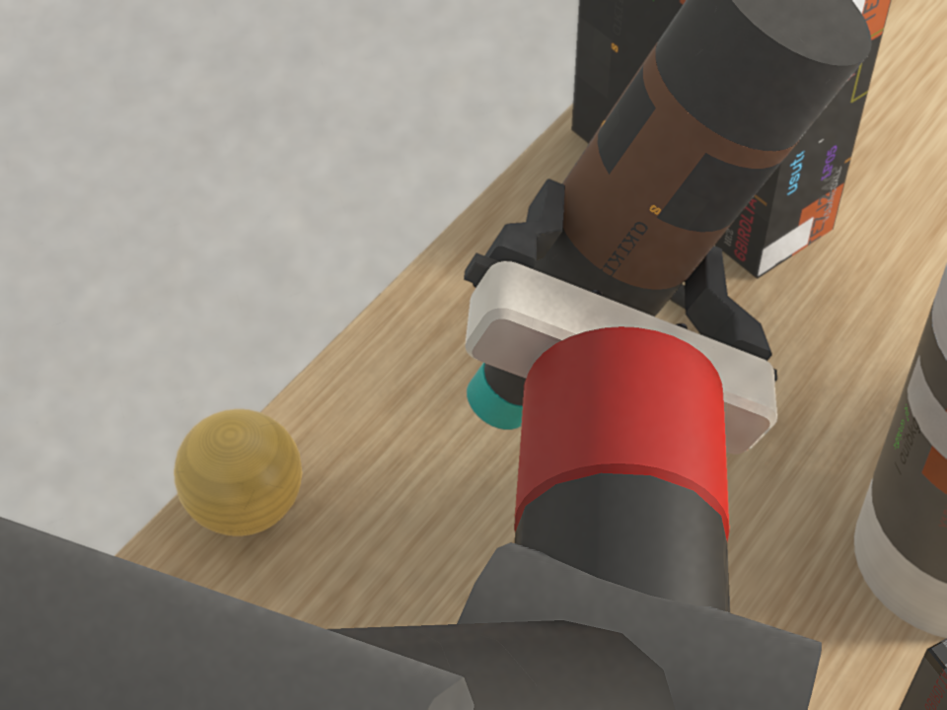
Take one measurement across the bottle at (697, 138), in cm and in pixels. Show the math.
Real size ≈ 5.8 cm
Opposite edges: (629, 84), (759, 188)
Apparent size = sqrt((759 - 629)^2 + (188 - 84)^2) = 166 px
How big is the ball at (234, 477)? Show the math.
Real size ≈ 5.5 cm
Opposite edges: (209, 529), (266, 415)
Apparent size = sqrt((266 - 209)^2 + (529 - 415)^2) = 127 px
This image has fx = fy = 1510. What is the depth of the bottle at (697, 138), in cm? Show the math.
Depth = focal length * real size / apparent size = 1510 * 5.8 / 166 = 52.8 cm
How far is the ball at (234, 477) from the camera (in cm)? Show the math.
Depth = focal length * real size / apparent size = 1510 * 5.5 / 127 = 65.4 cm
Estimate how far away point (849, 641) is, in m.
0.652
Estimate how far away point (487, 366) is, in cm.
63.8
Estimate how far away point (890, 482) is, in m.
0.623
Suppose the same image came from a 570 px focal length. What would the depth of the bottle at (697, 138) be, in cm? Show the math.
Depth = focal length * real size / apparent size = 570 * 5.8 / 166 = 19.9 cm
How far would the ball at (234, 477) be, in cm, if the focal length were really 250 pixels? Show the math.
Depth = focal length * real size / apparent size = 250 * 5.5 / 127 = 10.8 cm
